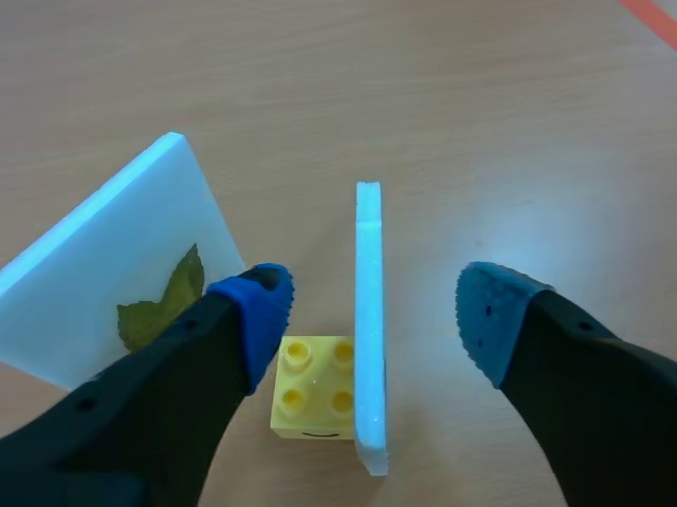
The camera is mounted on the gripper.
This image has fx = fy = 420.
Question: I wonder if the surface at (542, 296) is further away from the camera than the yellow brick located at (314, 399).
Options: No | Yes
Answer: No

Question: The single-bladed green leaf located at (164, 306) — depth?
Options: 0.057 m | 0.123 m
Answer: 0.123 m

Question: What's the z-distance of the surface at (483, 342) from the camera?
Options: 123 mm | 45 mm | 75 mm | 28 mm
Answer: 123 mm

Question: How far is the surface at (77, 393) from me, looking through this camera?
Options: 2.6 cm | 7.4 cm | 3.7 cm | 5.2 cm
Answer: 7.4 cm

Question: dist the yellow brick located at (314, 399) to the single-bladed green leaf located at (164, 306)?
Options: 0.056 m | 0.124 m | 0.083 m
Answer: 0.056 m

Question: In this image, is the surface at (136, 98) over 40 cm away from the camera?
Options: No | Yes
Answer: No

